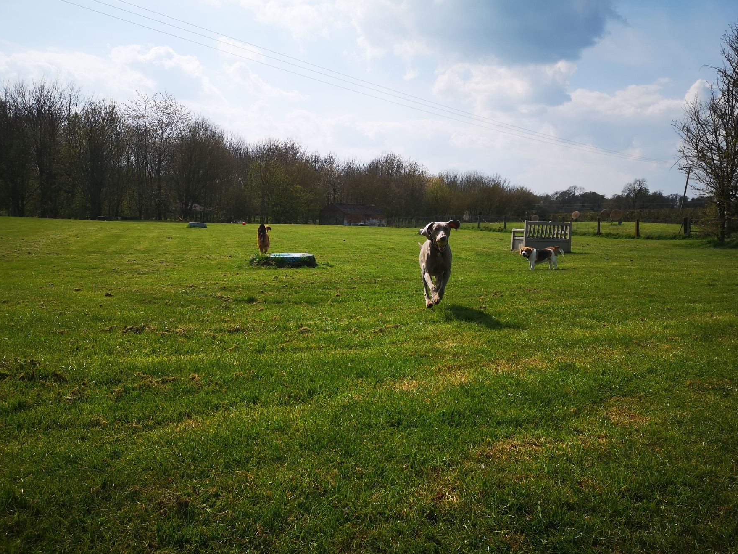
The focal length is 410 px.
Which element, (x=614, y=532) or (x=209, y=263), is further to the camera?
(x=209, y=263)

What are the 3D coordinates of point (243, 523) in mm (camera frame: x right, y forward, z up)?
(-848, 2732, -1664)

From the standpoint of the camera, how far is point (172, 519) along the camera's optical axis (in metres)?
2.76

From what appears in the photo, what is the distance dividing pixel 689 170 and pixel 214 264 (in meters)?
34.8

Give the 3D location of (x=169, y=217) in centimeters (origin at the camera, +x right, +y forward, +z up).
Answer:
(-3317, 6767, 984)

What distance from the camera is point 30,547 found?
251 centimetres

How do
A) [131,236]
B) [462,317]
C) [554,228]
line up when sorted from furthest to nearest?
1. [131,236]
2. [554,228]
3. [462,317]

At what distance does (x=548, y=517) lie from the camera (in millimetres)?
2854

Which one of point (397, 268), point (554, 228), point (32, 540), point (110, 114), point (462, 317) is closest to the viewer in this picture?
point (32, 540)

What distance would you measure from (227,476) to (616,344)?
615 cm

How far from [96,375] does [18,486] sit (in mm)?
2061

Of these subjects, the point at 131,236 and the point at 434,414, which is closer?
the point at 434,414

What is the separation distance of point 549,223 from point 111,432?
2221 cm

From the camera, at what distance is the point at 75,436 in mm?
3660

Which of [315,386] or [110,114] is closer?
[315,386]

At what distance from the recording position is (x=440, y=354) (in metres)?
6.03

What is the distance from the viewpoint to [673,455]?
353 cm

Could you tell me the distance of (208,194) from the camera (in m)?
67.2

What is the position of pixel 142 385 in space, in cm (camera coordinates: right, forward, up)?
(-265, 473, -126)

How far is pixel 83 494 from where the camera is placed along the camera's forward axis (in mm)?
2933

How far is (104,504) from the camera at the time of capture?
2.87m

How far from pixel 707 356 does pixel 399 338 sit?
451 cm

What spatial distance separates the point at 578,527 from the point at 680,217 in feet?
173
